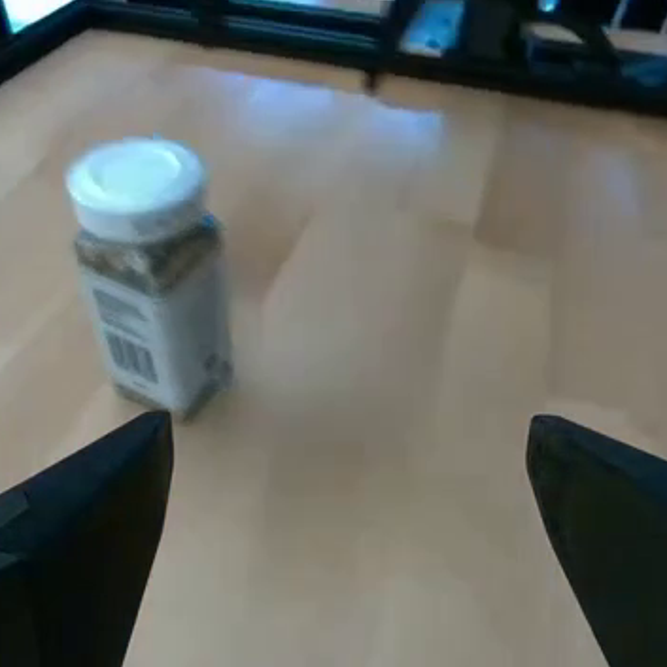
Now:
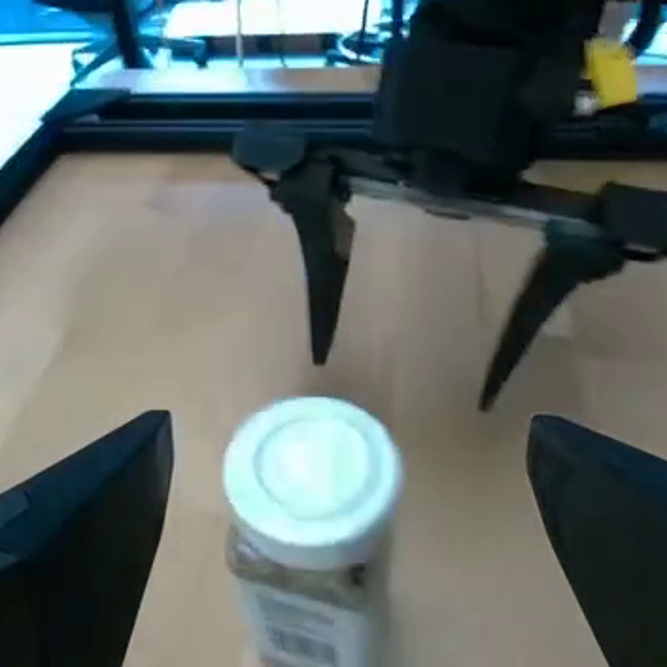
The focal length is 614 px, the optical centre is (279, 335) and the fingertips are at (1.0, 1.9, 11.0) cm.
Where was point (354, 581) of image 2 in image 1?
[158, 262]
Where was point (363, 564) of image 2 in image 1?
[168, 242]
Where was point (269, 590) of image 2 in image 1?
[99, 280]
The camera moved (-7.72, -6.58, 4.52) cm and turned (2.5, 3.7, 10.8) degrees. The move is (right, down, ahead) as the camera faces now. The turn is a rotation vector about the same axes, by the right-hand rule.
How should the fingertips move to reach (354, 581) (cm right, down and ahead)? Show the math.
Same point in image 1: (158, 262)
Lens distortion: small
Without the rotation = (158, 262) rotated by (-2.5, -3.7, -10.8) degrees = (108, 316)
Parallax in y = 316 - 581 = -265 px
Pixels from centre = 316 - 335 = -19 px
Depth = (focal length · move down - pixels from centre · move ahead) / parallax = (614 · (-6.58) - (-19) · 4.52) / (-265) = (-4040.12 - (-85.88)) / (-265) = -3954.24 / (-265) = 14.9 cm
Right of the camera = (x - centre x) · depth / focal length = (354 - 279) · 14.9 / 614 = 1.8 cm
Down from the camera = (y - centre y) · depth / focal length = (581 - 335) · 14.9 / 614 = 6.0 cm
Offset = (right, down, depth) - fingertips = (1.8, 6.0, 14.9) - (1.0, 1.9, 11.0) = (0.8, 4.1, 3.9) cm
Would closing now pinch that exact spot? no
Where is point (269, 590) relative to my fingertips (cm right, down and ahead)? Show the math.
Same point in image 1: (99, 280)
Lens distortion: small
Without the rotation = (99, 280) rotated by (-2.5, -3.7, -10.8) degrees = (51, 345)
Parallax in y = 345 - 590 = -245 px
Pixels from centre = 345 - 335 = 10 px
Depth = (focal length · move down - pixels from centre · move ahead) / parallax = (614 · (-6.58) - 10 · 4.52) / (-245) = (-4040.12 - 45.2) / (-245) = -4085.32 / (-245) = 16.7 cm
Right of the camera = (x - centre x) · depth / focal length = (269 - 279) · 16.7 / 614 = -0.3 cm
Down from the camera = (y - centre y) · depth / focal length = (590 - 335) · 16.7 / 614 = 6.9 cm
Offset = (right, down, depth) - fingertips = (-0.3, 6.9, 16.7) - (1.0, 1.9, 11.0) = (-1.3, 5.0, 5.7) cm
Would closing now pinch that exact spot? no
